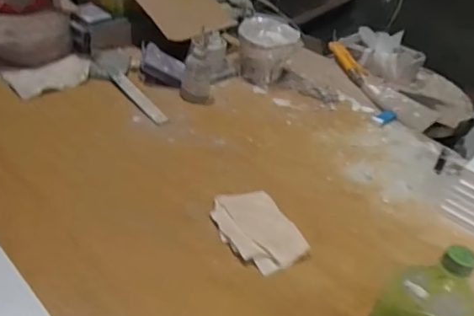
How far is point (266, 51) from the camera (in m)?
1.10
